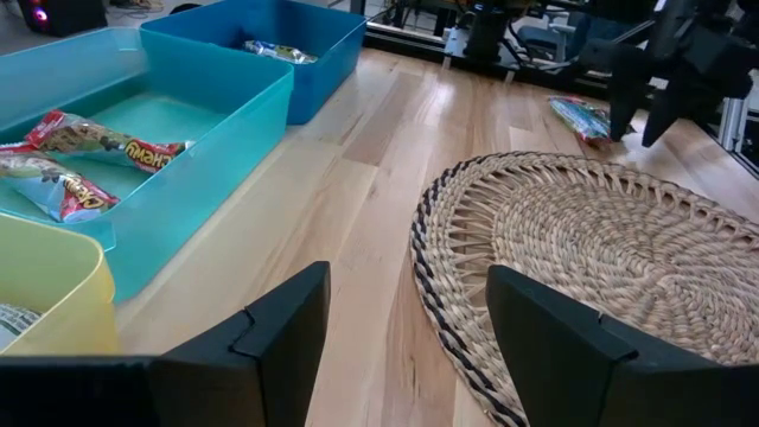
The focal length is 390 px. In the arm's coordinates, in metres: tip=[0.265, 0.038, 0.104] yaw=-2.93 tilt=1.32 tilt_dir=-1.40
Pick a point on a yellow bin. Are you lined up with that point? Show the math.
Yellow bin: at (56, 280)
Going straight down, the gripper lands: below the picture
Gap right in the picture ≈ -0.150 m
Gap up in the picture ≈ 0.048 m
Picture right, in the arm's axes = (cos(yaw), sin(yaw)) = (cos(-2.93), sin(-2.93)) = (-0.978, -0.210)
Picture up, in the arm's axes = (-sin(yaw), cos(yaw)) = (0.210, -0.978)
Move = gap right × picture right + gap up × picture up = -0.150 × (-0.978, -0.210) + 0.048 × (0.210, -0.978) = (0.157, -0.015) m
Target = tip + move = (0.265, 0.038) + (0.157, -0.015) = (0.422, 0.023) m
Distance to move = √(0.157² + (-0.015)²) = 0.158 m
Lined up (within 0.02 m)? 0.158 ≥ 0.02, so no
